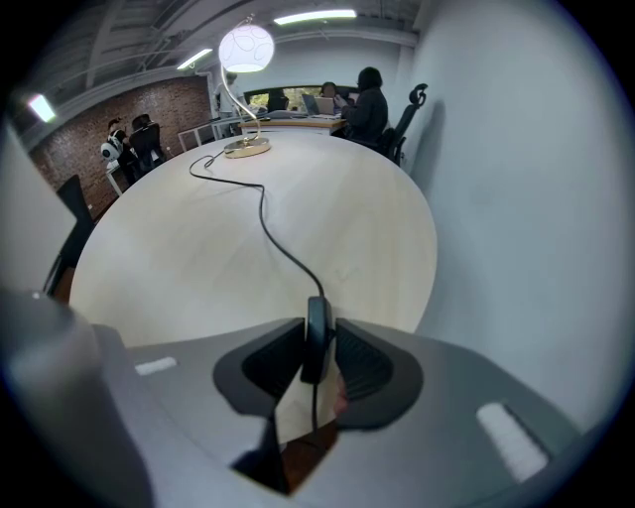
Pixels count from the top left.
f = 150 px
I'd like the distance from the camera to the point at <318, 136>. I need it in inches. It's roughly 22.2 inches from the lens.
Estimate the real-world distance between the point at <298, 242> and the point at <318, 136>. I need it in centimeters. About 62.2 centimeters apart.
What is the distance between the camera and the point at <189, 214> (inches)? 7.9 inches, roughly.
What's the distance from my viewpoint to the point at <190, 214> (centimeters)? About 20.2 centimeters.
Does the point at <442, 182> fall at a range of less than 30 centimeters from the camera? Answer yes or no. no
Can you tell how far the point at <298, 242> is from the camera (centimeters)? Roughly 17.4 centimeters.
